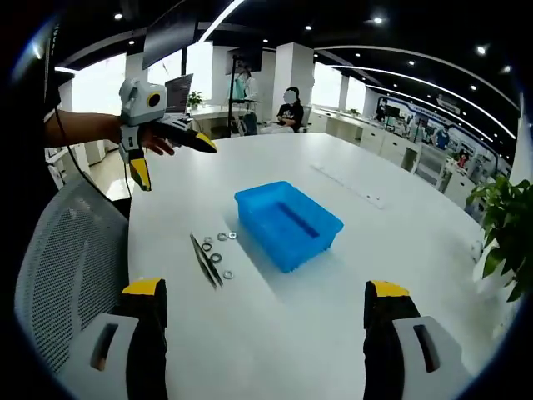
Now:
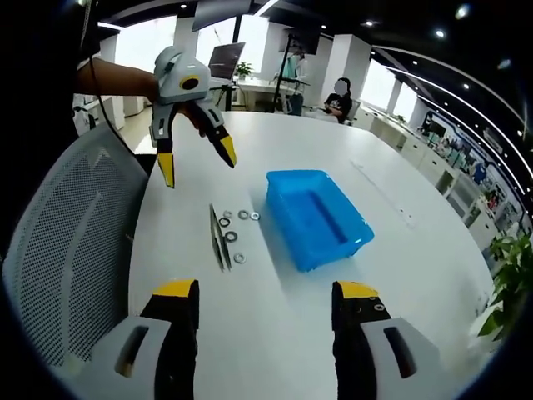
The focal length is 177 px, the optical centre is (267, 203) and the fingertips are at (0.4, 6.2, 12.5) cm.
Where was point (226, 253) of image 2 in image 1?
[215, 272]
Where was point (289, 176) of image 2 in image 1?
[255, 192]
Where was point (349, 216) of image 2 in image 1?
[318, 214]
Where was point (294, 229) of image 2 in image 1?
[269, 237]
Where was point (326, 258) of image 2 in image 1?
[305, 256]
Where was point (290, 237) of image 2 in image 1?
[267, 245]
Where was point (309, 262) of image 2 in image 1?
[290, 262]
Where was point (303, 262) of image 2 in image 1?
[285, 264]
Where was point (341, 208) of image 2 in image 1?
[309, 210]
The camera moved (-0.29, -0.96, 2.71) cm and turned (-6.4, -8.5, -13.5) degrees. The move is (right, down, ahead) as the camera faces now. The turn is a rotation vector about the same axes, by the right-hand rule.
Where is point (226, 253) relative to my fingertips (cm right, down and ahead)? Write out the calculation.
Same point in image 1: (215, 272)
Lens distortion: too large to triangulate
Depth ~ 22.8 cm
Right of the camera ~ -5.6 cm
Down from the camera ~ 6.7 cm
From the fingertips = (right, down, depth) - fingertips = (-5.6, 6.7, 22.8) - (0.4, 6.2, 12.5) = (-6.0, 0.5, 10.3) cm
Between the fingers? no
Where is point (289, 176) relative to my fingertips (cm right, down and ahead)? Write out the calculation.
Same point in image 1: (255, 192)
Lens distortion: small
Without the rotation = (255, 192) rotated by (6.4, 8.5, 13.5) degrees = (286, 173)
Shift in x = 286 - 289 = -3 px, too small to triangulate
Depth ~ 30.9 cm
Right of the camera ~ 3.8 cm
Down from the camera ~ -4.9 cm
From the fingertips = (right, down, depth) - fingertips = (3.8, -4.9, 30.9) - (0.4, 6.2, 12.5) = (3.4, -11.1, 18.4) cm
Between the fingers? no
